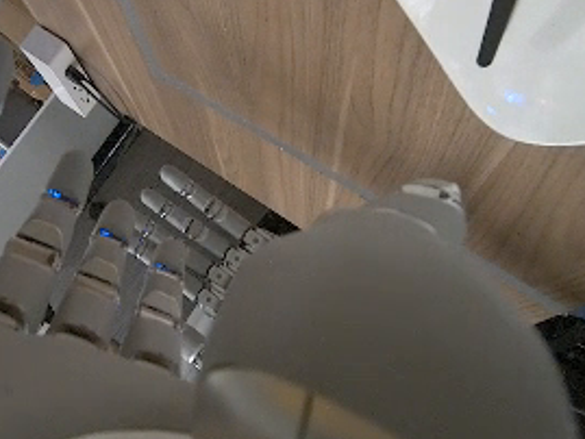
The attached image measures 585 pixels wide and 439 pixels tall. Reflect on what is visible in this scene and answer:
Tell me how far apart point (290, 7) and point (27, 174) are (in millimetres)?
1592

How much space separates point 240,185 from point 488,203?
0.38 meters

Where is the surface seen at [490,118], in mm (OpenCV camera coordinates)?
(97, -49, 291)

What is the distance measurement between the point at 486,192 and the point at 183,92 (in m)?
0.33

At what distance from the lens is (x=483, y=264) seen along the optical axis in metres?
0.49

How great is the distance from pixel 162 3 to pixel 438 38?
0.855ft

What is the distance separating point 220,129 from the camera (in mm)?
585

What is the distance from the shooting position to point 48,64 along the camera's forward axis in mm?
643

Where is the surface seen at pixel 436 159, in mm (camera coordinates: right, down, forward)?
(97, -40, 394)

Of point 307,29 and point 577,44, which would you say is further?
point 307,29

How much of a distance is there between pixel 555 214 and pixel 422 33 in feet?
0.55

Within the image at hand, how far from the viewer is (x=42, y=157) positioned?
1624mm

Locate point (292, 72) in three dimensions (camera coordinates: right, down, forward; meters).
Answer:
(-0.004, -0.108, 0.401)

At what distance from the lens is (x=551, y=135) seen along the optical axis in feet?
0.92

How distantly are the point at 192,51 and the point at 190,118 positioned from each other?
0.539 feet

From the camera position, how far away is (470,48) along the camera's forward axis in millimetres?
267

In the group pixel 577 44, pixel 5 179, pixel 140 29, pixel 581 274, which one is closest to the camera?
pixel 577 44

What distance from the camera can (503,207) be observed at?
0.40 m

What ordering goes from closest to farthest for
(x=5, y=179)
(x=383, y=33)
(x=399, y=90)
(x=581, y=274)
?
1. (x=383, y=33)
2. (x=399, y=90)
3. (x=581, y=274)
4. (x=5, y=179)

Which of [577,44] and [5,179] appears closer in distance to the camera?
[577,44]

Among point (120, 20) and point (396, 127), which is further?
point (120, 20)

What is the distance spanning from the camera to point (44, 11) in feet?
2.01

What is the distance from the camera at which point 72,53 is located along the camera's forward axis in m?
0.68
